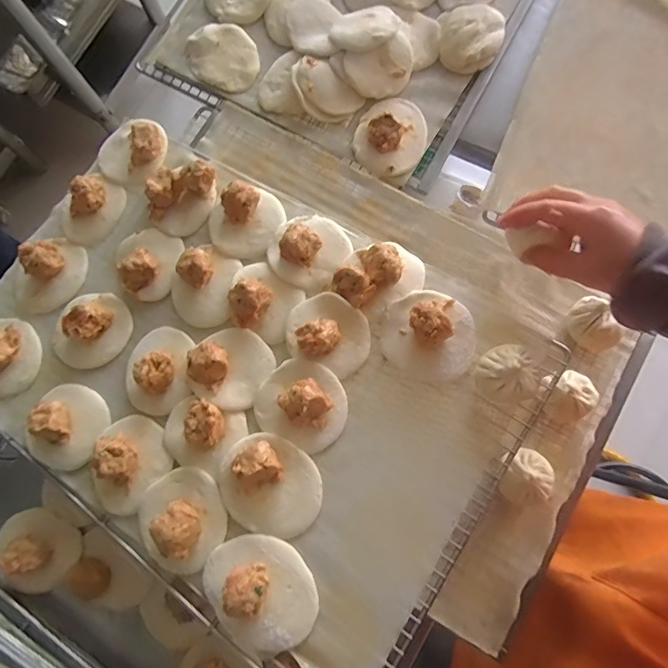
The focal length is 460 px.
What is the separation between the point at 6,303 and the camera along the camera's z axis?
553 mm

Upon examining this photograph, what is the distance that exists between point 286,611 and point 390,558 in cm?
10.2

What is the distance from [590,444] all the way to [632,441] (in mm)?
1045

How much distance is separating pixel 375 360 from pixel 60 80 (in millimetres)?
1270

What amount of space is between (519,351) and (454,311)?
0.076 meters

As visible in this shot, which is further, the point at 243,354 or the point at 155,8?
the point at 155,8

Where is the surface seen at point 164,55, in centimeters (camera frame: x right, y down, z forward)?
(-22.4, -36.7, 60.3)

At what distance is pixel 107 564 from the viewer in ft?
1.652

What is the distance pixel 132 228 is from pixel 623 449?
1430 mm

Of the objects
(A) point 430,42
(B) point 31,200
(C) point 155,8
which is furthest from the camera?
(B) point 31,200

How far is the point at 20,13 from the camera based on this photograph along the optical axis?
965 mm

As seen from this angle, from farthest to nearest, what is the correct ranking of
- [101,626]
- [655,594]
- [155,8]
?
[155,8] > [101,626] > [655,594]

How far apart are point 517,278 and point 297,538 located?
0.368 m

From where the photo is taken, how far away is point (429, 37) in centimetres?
59.4

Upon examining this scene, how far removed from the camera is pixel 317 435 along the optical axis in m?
0.442

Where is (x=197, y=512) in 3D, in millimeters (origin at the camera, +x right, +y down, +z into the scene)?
(-128, 167, 426)

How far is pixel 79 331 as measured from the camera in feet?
1.586

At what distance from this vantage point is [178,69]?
59.5cm

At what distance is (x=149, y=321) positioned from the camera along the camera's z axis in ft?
1.679

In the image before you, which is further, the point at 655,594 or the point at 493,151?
the point at 493,151

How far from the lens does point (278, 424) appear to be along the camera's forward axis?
0.444 m

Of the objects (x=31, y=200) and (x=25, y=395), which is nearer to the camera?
(x=25, y=395)

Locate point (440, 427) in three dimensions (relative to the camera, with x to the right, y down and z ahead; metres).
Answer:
(0.102, 0.089, 0.438)
